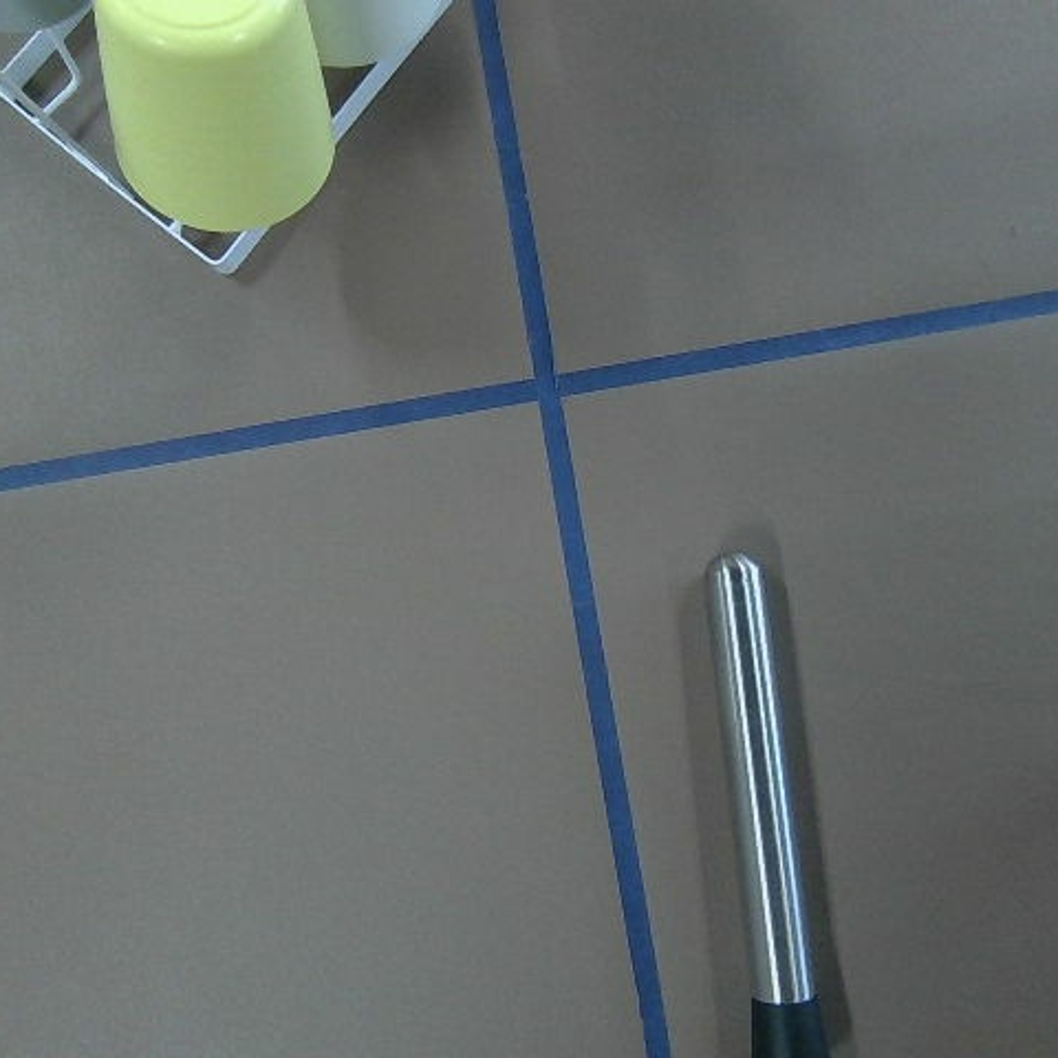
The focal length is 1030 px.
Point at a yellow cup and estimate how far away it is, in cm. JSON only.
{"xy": [217, 98], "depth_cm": 30.3}
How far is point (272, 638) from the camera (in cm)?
43.0
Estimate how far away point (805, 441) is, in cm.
42.8
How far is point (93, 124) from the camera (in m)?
0.447
